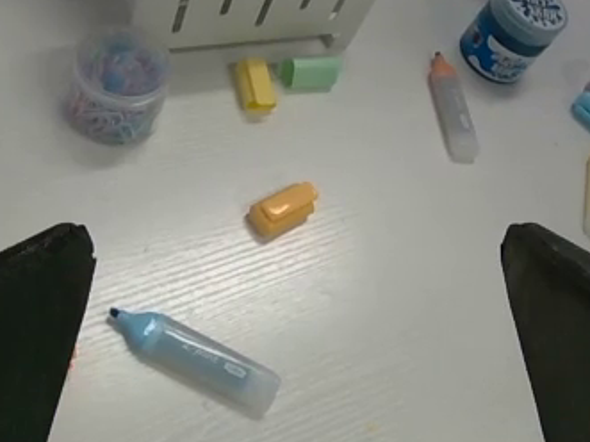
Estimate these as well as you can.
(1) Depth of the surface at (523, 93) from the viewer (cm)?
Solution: Around 60.4 centimetres
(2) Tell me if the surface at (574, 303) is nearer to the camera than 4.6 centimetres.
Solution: No
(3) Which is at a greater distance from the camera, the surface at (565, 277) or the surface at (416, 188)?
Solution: The surface at (416, 188)
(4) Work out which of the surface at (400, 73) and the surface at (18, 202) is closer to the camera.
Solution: The surface at (18, 202)
